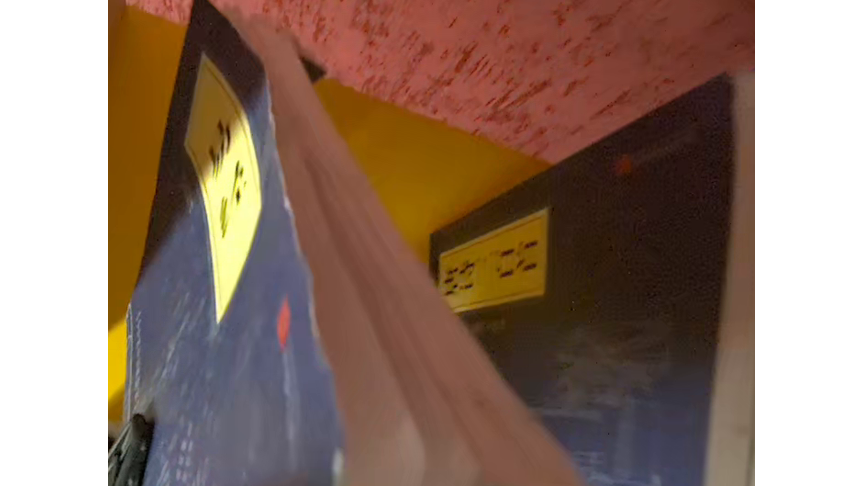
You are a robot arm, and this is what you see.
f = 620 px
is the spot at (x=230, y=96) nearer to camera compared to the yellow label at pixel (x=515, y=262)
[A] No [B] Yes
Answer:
B
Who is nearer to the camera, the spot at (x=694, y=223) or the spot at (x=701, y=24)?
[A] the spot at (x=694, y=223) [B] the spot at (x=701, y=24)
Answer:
A
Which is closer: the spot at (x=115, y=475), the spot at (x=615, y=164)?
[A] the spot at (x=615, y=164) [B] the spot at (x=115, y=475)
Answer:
B
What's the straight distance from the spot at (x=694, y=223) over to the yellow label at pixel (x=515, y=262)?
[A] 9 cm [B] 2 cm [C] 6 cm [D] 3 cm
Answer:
A
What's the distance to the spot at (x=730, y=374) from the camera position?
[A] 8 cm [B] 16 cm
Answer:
B
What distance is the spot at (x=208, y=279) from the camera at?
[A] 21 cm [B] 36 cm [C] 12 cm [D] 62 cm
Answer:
C
